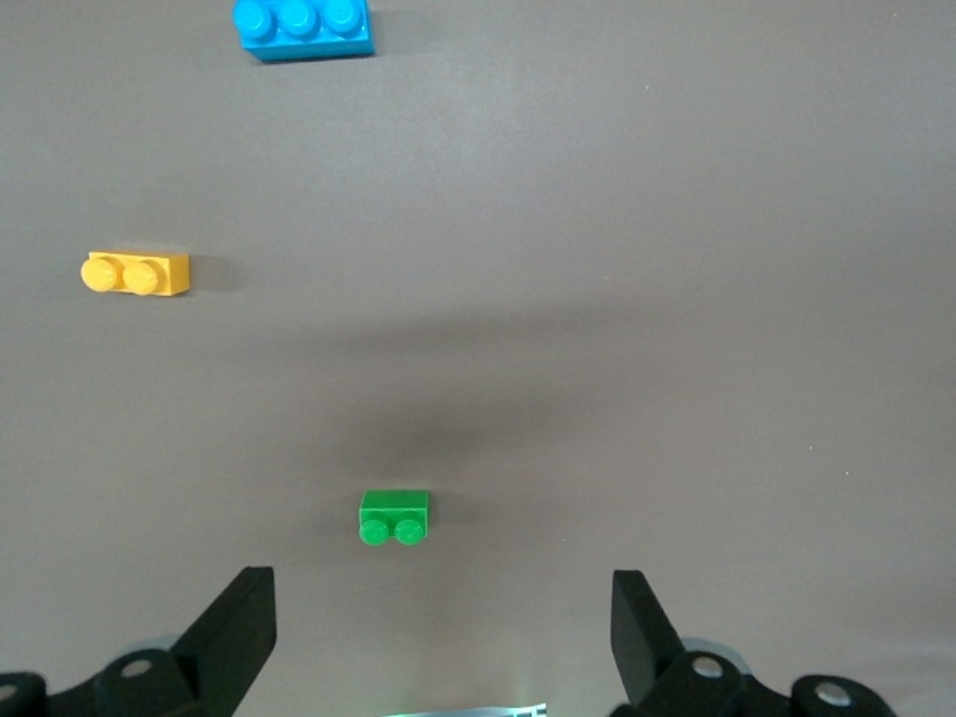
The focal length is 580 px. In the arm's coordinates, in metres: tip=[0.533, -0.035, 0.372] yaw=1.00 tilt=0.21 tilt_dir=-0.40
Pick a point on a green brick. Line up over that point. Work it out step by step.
Green brick: at (396, 517)
Going straight down, the gripper lands at: (455, 310)
Error right in the picture ≈ -0.062 m
Error up in the picture ≈ -0.189 m
Picture right, in the arm's axes = (cos(yaw), sin(yaw)) = (cos(1.00), sin(1.00)) = (0.540, 0.841)
Picture up, in the arm's axes = (-sin(yaw), cos(yaw)) = (-0.841, 0.540)
Move = error right × picture right + error up × picture up = -0.062 × (0.540, 0.841) + (-0.189) × (-0.841, 0.540) = (0.125, -0.154) m
New position = tip + move = (0.533, -0.035) + (0.125, -0.154) = (0.658, -0.189) m
Length of the move = √(0.125² + (-0.154)²) = 0.198 m
Already lined up (within 0.02 m)? 0.198 ≥ 0.02, so no
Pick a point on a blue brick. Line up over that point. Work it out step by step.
Blue brick: at (302, 24)
Going straight down, the gripper lands at: (455, 310)
Error right in the picture ≈ -0.102 m
Error up in the picture ≈ 0.222 m
Picture right, in the arm's axes = (cos(yaw), sin(yaw)) = (cos(1.00), sin(1.00)) = (0.540, 0.841)
Picture up, in the arm's axes = (-sin(yaw), cos(yaw)) = (-0.841, 0.540)
Move = error right × picture right + error up × picture up = -0.102 × (0.540, 0.841) + 0.222 × (-0.841, 0.540) = (-0.242, 0.034) m
New position = tip + move = (0.533, -0.035) + (-0.242, 0.034) = (0.291, -0.001) m
Length of the move = √((-0.242)² + 0.034²) = 0.244 m
Already lined up (within 0.02 m)? 0.244 ≥ 0.02, so no
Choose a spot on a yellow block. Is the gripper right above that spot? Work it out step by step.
Yellow block: at (136, 272)
Going straight down, the gripper lands at: (455, 310)
Error right in the picture ≈ -0.248 m
Error up in the picture ≈ 0.049 m
Picture right, in the arm's axes = (cos(yaw), sin(yaw)) = (cos(1.00), sin(1.00)) = (0.540, 0.841)
Picture up, in the arm's axes = (-sin(yaw), cos(yaw)) = (-0.841, 0.540)
Move = error right × picture right + error up × picture up = -0.248 × (0.540, 0.841) + 0.049 × (-0.841, 0.540) = (-0.175, -0.182) m
New position = tip + move = (0.533, -0.035) + (-0.175, -0.182) = (0.358, -0.217) m
Length of the move = √((-0.175)² + (-0.182)²) = 0.252 m
Lined up (within 0.02 m)? 0.252 ≥ 0.02, so no
